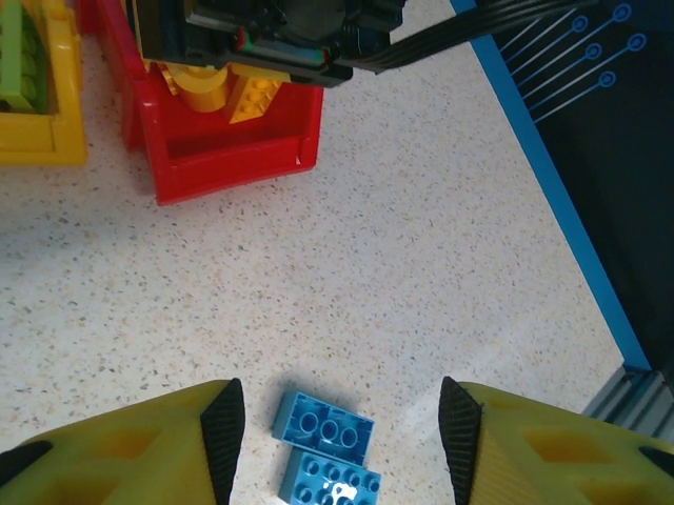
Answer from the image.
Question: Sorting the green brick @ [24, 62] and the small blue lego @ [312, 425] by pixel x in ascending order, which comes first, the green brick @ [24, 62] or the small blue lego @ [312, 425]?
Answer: the green brick

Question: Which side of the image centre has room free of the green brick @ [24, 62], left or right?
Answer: right

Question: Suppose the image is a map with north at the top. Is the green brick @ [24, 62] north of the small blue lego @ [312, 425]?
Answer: yes

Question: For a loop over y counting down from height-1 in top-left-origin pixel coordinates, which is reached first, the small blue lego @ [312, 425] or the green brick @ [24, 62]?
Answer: the small blue lego

